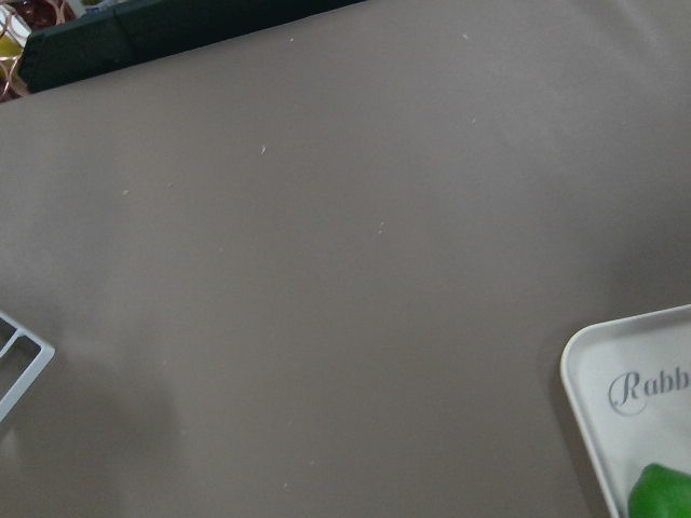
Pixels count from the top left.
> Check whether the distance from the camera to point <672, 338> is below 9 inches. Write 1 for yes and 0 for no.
0
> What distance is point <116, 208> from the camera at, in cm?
40.6 centimetres.
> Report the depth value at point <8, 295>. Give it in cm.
38.2 centimetres.
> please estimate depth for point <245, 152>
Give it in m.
0.422 metres.
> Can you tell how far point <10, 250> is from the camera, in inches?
15.6 inches.
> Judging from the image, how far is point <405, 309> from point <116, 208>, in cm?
24.5 centimetres.
